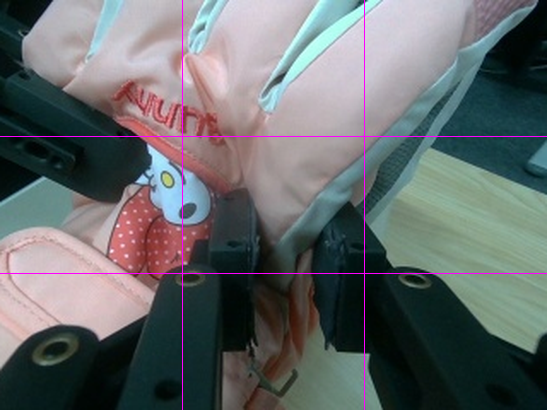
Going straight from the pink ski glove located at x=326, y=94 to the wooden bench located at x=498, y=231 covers 396 millimetres.
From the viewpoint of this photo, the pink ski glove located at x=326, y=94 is 75 millimetres away.
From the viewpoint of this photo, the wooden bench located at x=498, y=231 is 401 millimetres away.
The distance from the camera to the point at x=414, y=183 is 453 millimetres.
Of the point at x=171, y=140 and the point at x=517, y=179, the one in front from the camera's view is the point at x=171, y=140.
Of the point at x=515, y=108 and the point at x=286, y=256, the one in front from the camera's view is the point at x=286, y=256.
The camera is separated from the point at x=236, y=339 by 75 millimetres.
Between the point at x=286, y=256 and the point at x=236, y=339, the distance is 24 millimetres.
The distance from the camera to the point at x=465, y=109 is 1550 millimetres.
